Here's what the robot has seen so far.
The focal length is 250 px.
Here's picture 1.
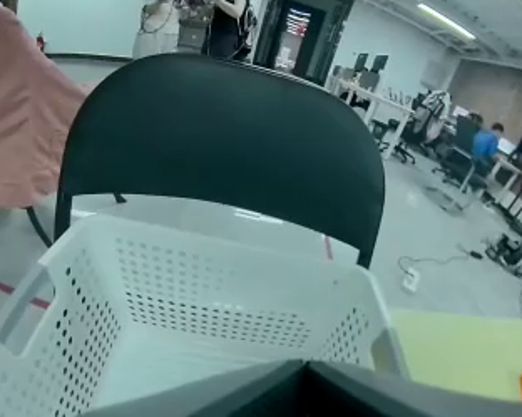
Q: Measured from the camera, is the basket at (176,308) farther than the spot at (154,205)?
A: no
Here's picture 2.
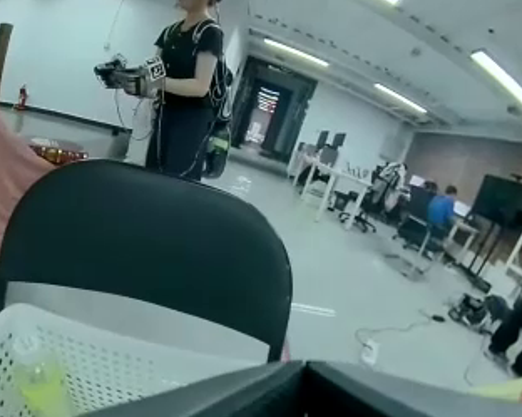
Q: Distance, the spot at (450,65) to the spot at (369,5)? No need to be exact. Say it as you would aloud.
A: sixty-five inches
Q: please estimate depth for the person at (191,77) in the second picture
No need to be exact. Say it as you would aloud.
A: forty-five inches
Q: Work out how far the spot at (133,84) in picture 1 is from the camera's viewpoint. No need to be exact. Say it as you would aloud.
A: eleven inches
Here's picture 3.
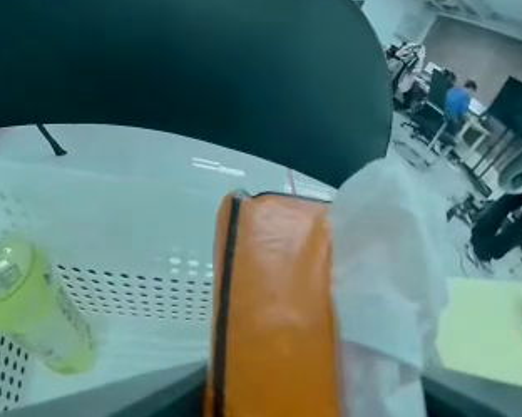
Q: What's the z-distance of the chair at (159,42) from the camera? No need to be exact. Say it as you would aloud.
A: seven inches
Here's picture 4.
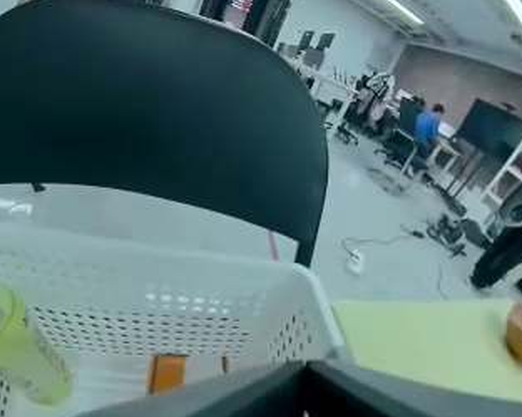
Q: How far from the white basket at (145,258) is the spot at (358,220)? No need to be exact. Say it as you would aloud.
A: sixty-eight inches
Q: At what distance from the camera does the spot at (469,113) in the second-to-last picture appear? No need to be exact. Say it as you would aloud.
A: one hundred nineteen inches
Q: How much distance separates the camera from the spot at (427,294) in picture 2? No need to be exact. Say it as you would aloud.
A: eighty-two inches
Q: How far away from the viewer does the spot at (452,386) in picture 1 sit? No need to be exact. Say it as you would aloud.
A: thirteen inches
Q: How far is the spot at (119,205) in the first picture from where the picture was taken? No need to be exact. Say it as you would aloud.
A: fifty inches
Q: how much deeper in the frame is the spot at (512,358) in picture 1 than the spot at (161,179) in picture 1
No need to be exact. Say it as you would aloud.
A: two inches
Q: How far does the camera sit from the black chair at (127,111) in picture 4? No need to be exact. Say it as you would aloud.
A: nine inches
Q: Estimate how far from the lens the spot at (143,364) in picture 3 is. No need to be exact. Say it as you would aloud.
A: ten inches
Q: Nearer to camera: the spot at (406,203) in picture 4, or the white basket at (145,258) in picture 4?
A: the white basket at (145,258) in picture 4
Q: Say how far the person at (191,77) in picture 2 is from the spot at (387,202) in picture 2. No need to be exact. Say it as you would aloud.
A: one hundred thirty-one inches
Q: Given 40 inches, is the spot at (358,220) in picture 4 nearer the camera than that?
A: no
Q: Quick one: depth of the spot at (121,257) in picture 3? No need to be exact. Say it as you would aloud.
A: eight inches
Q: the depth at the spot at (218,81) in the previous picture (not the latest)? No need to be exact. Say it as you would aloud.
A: eight inches
